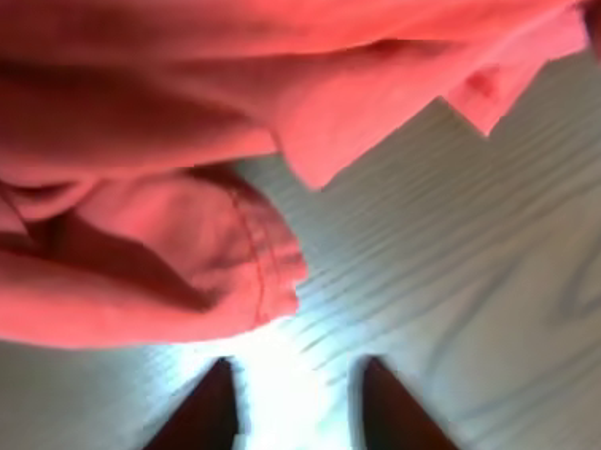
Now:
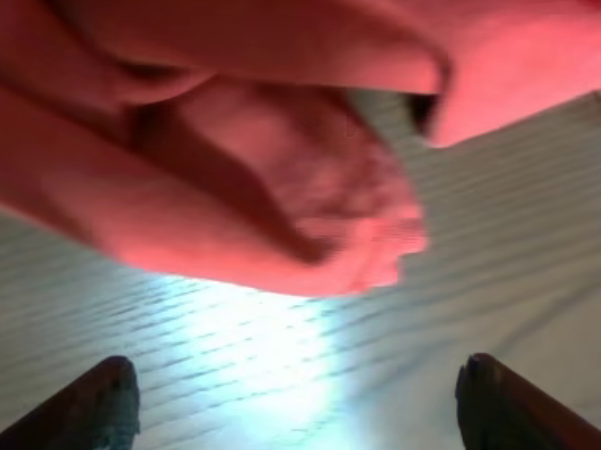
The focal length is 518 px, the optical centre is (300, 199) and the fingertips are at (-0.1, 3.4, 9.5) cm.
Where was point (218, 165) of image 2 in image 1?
[117, 250]
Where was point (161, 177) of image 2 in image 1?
[64, 271]
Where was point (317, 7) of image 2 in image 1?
[163, 110]
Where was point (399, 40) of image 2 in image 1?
[234, 118]
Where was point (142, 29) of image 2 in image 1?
[30, 160]
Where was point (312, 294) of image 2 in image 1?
[220, 336]
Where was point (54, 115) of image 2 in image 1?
out of view
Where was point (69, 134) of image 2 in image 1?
out of view
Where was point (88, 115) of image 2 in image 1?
[1, 237]
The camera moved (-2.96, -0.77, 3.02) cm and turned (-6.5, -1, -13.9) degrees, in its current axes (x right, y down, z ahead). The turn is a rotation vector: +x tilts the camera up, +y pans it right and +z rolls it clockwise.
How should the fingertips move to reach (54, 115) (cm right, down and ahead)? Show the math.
Same point in image 1: out of view, so can't triangulate
Estimated depth ≈ 10.6 cm
Right of the camera = (x - centre x) · depth / focal length = (54 - 300) · 10.6 / 518 = -5.0 cm
Down from the camera = (y - centre y) · depth / focal length = (115 - 199) · 10.6 / 518 = -1.7 cm
From the fingertips = (right, down, depth) - fingertips = (-5.0, -1.7, 10.6) - (-0.1, 3.4, 9.5) = (-4.9, -5.1, 1.1) cm
Between the fingers? no
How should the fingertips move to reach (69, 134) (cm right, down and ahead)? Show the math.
Same point in image 1: out of view, so can't triangulate
Estimated depth ≈ 10.6 cm
Right of the camera = (x - centre x) · depth / focal length = (69 - 300) · 10.6 / 518 = -4.7 cm
Down from the camera = (y - centre y) · depth / focal length = (134 - 199) · 10.6 / 518 = -1.3 cm
From the fingertips = (right, down, depth) - fingertips = (-4.7, -1.3, 10.6) - (-0.1, 3.4, 9.5) = (-4.6, -4.7, 1.1) cm
Between the fingers? no
